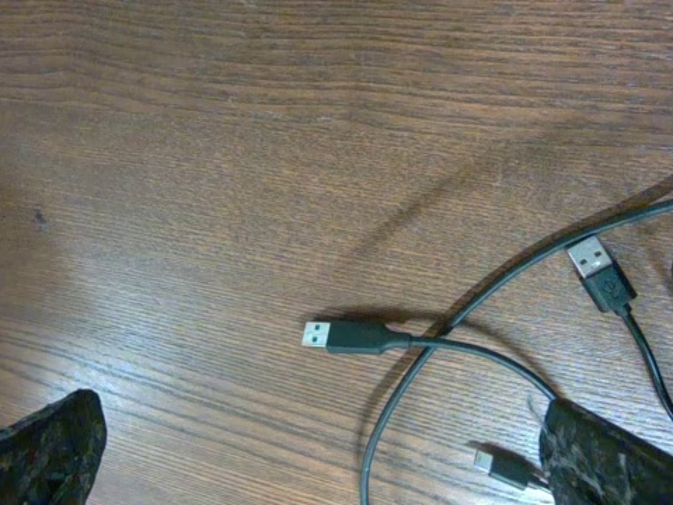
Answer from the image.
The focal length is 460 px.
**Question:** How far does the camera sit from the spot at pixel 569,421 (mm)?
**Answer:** 86 millimeters

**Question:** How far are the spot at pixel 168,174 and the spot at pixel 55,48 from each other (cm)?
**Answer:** 9.5 centimeters

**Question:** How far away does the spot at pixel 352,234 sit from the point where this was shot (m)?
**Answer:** 0.209 meters

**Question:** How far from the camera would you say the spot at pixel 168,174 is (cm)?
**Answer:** 22.9 centimeters

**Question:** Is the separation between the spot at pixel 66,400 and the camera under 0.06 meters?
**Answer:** no

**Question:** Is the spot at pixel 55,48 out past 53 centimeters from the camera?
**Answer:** no

